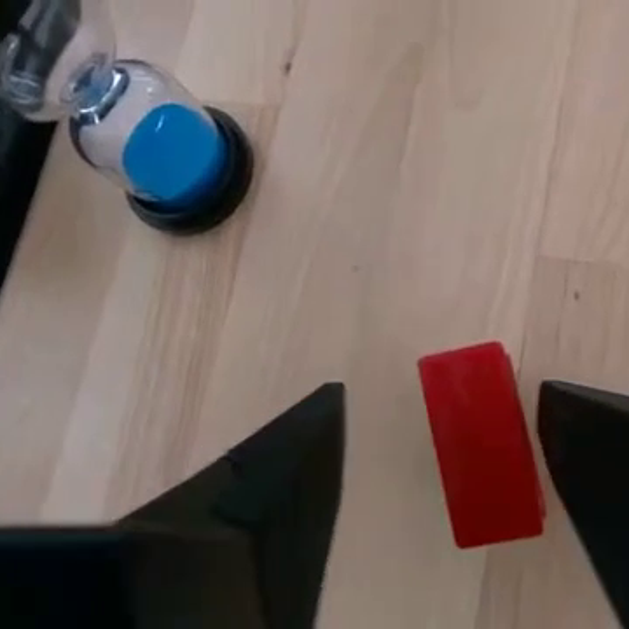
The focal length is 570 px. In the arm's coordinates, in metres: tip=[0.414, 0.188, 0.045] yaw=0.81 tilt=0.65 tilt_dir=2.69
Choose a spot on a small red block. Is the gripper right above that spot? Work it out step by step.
Small red block: pixel (481, 442)
Spot straight below the gripper: (450, 408)
Offset right in the picture: about 0.006 m
Offset up in the picture: about -0.007 m
Picture right, in the arm's axes = (cos(yaw), sin(yaw)) = (cos(0.81), sin(0.81)) = (0.689, 0.724)
Picture up, in the arm's axes = (-sin(yaw), cos(yaw)) = (-0.724, 0.689)
Move = offset right * picture right + offset up * picture up = 0.006 * (0.689, 0.724) + (-0.007) * (-0.724, 0.689) = (0.009, 0.000) m
Goal = tip + move = (0.414, 0.188) + (0.009, 0.000) = (0.423, 0.188) m
Distance to move = sqrt(0.009^2 + 0.000^2) = 0.009 m
Lined up (within 0.02 m)? 0.009 < 0.02, so yes
